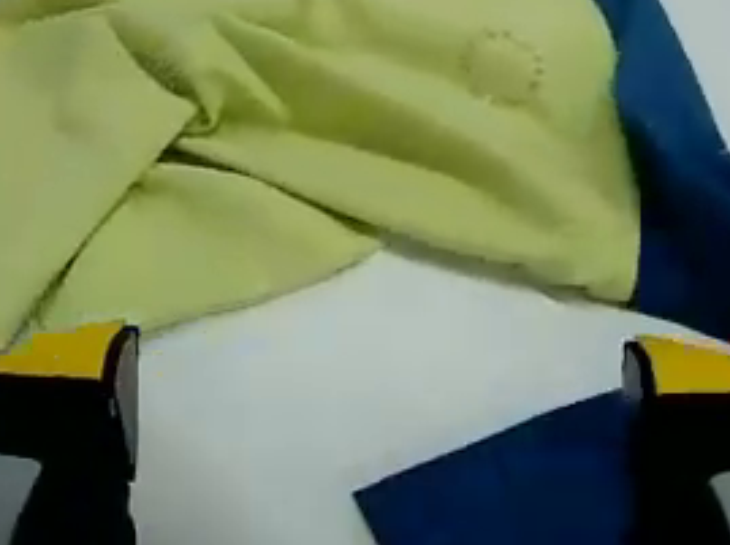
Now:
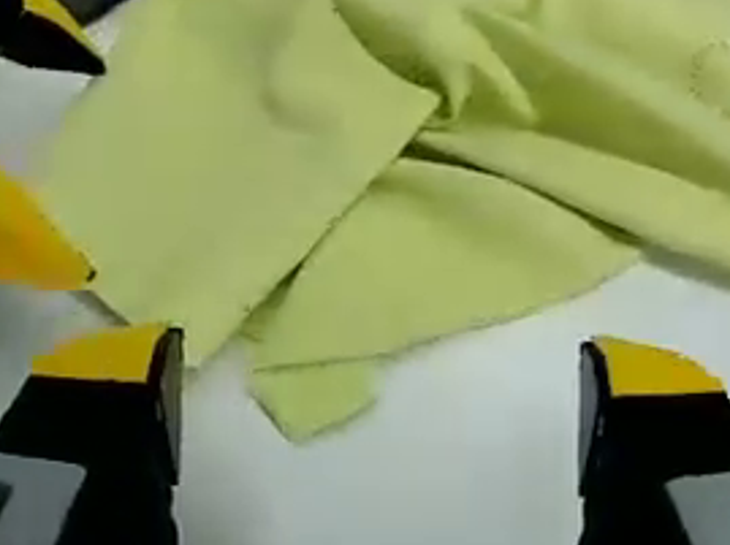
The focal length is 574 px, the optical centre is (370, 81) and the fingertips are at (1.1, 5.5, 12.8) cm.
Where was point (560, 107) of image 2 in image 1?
[313, 107]
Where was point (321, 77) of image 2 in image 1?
[100, 93]
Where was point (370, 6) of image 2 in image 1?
[142, 27]
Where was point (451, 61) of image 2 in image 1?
[203, 72]
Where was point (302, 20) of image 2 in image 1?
[88, 43]
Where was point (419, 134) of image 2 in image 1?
[177, 140]
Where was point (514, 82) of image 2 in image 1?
[266, 88]
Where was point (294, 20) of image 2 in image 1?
[82, 43]
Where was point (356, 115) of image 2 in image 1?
[123, 126]
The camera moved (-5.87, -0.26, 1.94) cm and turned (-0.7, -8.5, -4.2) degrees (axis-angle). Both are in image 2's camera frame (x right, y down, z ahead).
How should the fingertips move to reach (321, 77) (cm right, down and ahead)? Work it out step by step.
Match in image 1: (100, 93)
Lens distortion: too large to triangulate
Depth ~ 21.6 cm
Right of the camera = (x - centre x) * depth / focal length = (321 - 370) * 21.6 / 574 = -1.8 cm
Down from the camera = (y - centre y) * depth / focal length = (77 - 81) * 21.6 / 574 = -0.2 cm
Offset = (right, down, depth) - fingertips = (-1.8, -0.2, 21.6) - (1.1, 5.5, 12.8) = (-2.9, -5.7, 8.8) cm
Between the fingers? no
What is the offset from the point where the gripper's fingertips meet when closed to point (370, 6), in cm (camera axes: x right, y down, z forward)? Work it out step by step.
Match in image 1: (142, 27)
Lens distortion: too large to triangulate
Depth ~ 21.5 cm
Right of the camera = (x - centre x) * depth / focal length = (370 - 370) * 21.5 / 574 = 0.0 cm
Down from the camera = (y - centre y) * depth / focal length = (6 - 81) * 21.5 / 574 = -2.8 cm
Offset = (right, down, depth) - fingertips = (0.0, -2.8, 21.5) - (1.1, 5.5, 12.8) = (-1.1, -8.3, 8.7) cm
Between the fingers? no
